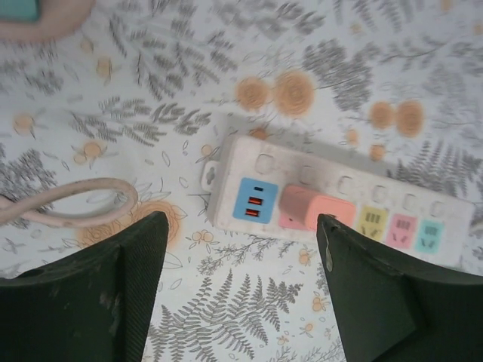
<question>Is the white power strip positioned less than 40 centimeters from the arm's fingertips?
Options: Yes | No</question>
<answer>Yes</answer>
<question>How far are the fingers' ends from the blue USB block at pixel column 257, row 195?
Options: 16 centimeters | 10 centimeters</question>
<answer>10 centimeters</answer>
